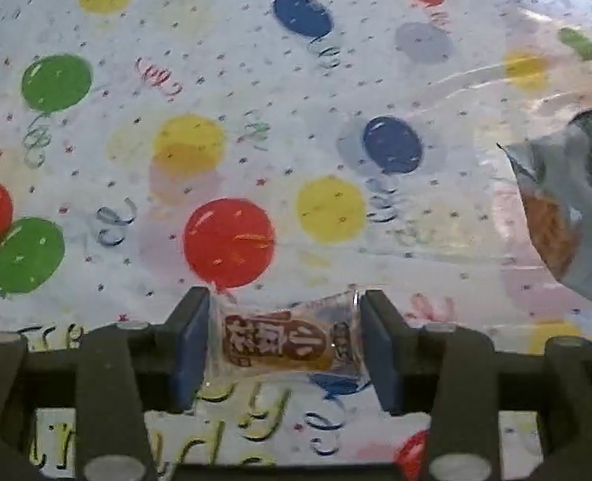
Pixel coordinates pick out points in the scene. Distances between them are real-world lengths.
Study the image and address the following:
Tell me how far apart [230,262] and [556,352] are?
192 millimetres

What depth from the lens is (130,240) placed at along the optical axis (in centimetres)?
26.7

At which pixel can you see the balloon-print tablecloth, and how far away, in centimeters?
[114, 70], 32.8 centimeters

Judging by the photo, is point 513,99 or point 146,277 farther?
point 513,99

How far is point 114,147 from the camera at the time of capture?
29.5cm

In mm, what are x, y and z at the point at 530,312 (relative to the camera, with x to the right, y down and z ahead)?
(121, 40, 289)

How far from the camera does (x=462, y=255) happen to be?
0.993 feet

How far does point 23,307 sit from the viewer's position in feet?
0.772

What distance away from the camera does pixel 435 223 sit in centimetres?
31.1

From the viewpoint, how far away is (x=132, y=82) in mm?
325

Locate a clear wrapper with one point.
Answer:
(284, 342)

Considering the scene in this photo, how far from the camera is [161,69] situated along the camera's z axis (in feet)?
1.104

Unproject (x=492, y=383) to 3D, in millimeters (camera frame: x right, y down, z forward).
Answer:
(29, 22, 84)

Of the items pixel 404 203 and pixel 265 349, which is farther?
pixel 404 203

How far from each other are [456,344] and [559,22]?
48.7cm

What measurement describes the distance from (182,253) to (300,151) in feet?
0.306

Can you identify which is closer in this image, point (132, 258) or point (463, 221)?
point (132, 258)

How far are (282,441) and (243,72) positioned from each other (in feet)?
0.724

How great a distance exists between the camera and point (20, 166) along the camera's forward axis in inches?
10.82
